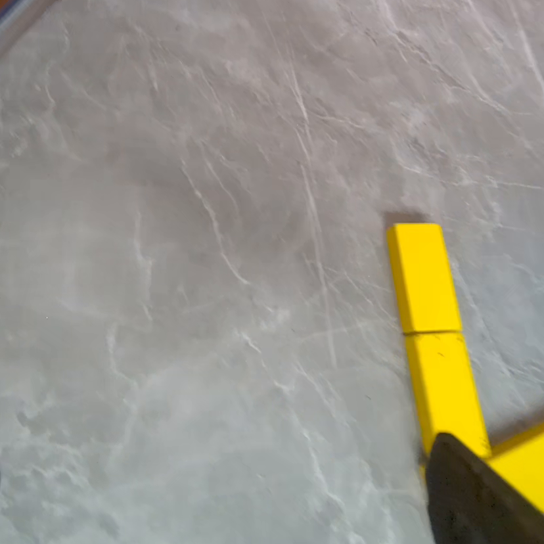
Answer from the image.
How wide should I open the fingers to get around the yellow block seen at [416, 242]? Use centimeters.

About 3.4 cm, judging by the image.

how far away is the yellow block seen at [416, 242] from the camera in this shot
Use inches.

10.5 in from the camera.

